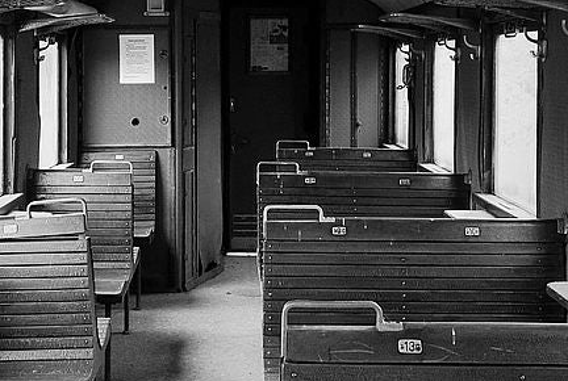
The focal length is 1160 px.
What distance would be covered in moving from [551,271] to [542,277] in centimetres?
6

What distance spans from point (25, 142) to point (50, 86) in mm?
1564

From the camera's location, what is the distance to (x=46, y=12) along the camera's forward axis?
832 cm

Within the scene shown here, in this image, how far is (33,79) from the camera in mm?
9583

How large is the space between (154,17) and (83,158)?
5.16 feet

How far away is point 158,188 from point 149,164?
0.32 metres

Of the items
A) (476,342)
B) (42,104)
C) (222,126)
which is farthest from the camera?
(222,126)

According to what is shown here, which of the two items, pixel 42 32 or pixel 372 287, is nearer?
pixel 372 287

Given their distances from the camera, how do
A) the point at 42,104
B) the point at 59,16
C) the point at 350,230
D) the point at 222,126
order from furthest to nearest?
1. the point at 222,126
2. the point at 42,104
3. the point at 59,16
4. the point at 350,230

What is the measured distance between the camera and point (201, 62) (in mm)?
12090

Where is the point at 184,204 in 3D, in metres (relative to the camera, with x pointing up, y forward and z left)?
(-0.14, 11.82, 1.01)

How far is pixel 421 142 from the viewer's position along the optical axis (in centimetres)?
1120

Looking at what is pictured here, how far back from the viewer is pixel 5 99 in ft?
29.0

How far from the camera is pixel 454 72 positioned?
1003 centimetres

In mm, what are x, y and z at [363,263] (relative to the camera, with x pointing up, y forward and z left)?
(-362, 5797, -395)

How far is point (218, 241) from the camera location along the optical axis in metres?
12.7

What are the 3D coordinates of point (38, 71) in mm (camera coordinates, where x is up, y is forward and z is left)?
(1010, 9790, 2083)

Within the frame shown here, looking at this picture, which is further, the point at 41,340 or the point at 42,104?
the point at 42,104

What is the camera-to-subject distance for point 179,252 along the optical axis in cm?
1162

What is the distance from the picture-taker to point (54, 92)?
36.2 feet

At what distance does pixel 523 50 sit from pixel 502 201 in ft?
3.50

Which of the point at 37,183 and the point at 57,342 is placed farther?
the point at 37,183

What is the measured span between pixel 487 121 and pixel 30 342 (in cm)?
409
